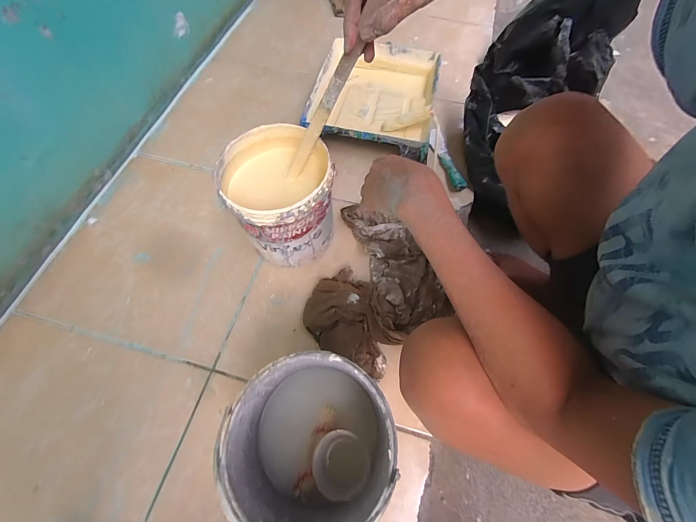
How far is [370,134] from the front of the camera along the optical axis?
25.14 inches

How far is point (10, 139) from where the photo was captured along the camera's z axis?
1.644ft

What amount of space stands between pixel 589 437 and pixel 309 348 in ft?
1.286

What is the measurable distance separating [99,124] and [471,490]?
38.50 inches

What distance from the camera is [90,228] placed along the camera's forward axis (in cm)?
63.2

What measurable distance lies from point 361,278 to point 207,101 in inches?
24.78

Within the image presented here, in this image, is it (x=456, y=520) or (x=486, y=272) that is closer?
(x=486, y=272)

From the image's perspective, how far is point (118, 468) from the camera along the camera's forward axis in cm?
44.2

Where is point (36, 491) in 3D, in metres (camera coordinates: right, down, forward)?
(-0.460, 0.342, 0.435)

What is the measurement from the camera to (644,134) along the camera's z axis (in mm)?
844

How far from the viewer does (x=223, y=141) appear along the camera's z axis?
71.7 centimetres

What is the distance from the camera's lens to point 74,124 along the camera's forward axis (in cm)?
56.7

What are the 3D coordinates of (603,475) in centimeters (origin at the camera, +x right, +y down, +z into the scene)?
(15.9, 13.4, 18.4)

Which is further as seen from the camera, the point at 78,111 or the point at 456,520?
the point at 78,111

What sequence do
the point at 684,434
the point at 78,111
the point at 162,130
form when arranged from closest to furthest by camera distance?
the point at 684,434
the point at 78,111
the point at 162,130

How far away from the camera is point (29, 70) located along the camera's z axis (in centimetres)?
49.0

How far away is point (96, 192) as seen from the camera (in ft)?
2.111

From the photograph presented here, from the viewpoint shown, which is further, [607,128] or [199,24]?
[199,24]

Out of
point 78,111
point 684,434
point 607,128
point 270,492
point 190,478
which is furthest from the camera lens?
point 78,111

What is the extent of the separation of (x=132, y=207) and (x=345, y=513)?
0.698m

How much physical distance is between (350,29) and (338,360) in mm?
343

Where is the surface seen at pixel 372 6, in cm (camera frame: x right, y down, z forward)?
(2.3, -23.6, 27.3)

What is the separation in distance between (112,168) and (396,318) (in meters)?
0.699
